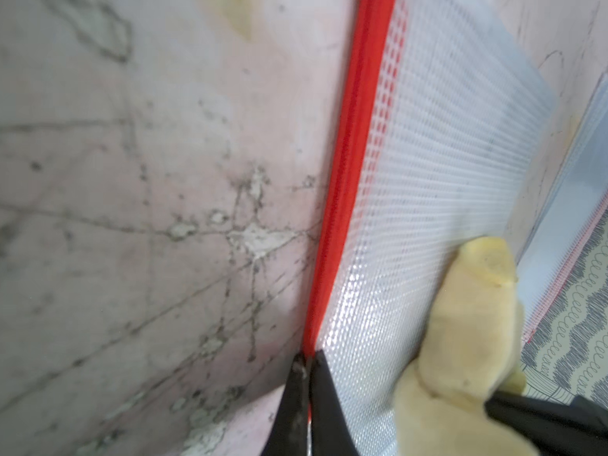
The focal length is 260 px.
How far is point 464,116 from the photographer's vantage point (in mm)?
97

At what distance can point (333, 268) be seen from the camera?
8.4cm

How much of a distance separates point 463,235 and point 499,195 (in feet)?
0.121

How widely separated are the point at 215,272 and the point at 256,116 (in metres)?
0.036

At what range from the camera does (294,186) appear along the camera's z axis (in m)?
0.070

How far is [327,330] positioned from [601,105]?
0.308 meters

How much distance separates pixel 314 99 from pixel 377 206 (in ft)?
0.132

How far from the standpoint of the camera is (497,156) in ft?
0.415

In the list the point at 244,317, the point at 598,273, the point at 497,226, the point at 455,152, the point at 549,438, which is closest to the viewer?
the point at 244,317

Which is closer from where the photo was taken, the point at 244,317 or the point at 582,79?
the point at 244,317

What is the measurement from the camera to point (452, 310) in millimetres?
136

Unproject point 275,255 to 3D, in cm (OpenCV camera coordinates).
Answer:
(-0.8, 0.7, 7.4)

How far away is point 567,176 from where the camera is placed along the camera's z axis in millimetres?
231

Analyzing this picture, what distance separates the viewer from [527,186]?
0.172 m

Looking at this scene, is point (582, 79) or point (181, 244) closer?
point (181, 244)

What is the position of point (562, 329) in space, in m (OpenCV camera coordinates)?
(0.528, 0.194, 0.523)

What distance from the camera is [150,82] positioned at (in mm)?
46

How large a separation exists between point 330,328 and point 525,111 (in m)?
0.144

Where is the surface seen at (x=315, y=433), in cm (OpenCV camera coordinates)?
(0.3, 4.6, 6.4)

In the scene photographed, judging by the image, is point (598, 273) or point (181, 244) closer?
point (181, 244)

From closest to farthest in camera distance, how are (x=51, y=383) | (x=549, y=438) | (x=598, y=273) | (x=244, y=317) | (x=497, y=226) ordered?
(x=51, y=383), (x=244, y=317), (x=549, y=438), (x=497, y=226), (x=598, y=273)

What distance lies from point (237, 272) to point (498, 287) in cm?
12.6

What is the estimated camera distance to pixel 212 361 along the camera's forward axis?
7.4 cm
